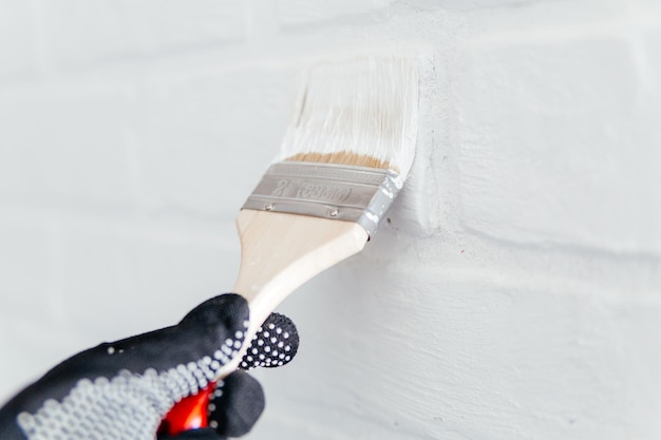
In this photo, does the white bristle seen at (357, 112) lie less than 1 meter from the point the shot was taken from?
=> Yes
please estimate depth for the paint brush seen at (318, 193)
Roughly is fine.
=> 0.57 meters
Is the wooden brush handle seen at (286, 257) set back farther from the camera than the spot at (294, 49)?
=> No
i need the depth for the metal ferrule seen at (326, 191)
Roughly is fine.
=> 0.57 meters
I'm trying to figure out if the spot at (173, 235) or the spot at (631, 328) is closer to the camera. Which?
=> The spot at (631, 328)
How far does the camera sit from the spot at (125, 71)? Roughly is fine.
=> 0.75 meters
